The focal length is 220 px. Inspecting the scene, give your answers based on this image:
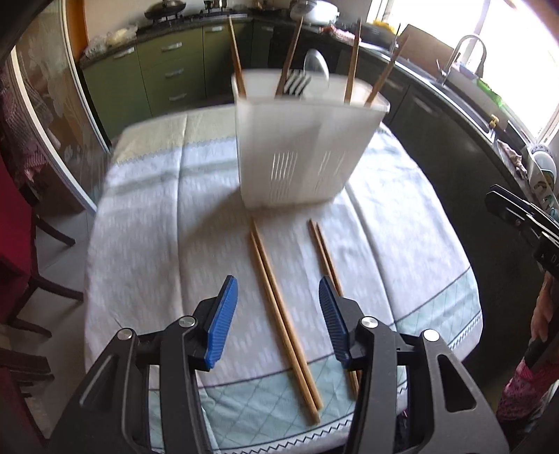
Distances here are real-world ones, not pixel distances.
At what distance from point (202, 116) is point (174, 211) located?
228 mm

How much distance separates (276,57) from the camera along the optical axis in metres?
1.11

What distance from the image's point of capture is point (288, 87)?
18.2 centimetres

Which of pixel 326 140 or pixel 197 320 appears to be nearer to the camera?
pixel 197 320

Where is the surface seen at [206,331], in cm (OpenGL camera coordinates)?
(-2.7, -3.9, -7.3)

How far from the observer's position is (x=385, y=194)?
31.7 cm

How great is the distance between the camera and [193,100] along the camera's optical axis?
1.41 metres

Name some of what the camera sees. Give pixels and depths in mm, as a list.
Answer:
- cloth-covered counter [146, 224]: 247 mm
- white utensil holder [300, 146]: 189 mm

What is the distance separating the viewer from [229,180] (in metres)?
0.29

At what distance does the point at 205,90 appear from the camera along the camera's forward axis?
1404 mm

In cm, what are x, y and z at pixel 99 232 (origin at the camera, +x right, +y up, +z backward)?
(-25.6, -0.4, -23.0)

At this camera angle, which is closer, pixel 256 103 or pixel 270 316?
pixel 256 103

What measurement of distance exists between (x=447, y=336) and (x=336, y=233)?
23.8cm

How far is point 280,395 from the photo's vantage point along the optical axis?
0.570 feet

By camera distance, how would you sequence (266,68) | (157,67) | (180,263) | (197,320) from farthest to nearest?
(266,68), (157,67), (180,263), (197,320)

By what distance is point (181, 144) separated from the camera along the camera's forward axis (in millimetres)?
323

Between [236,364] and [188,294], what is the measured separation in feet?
0.30

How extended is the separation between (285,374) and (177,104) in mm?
1821
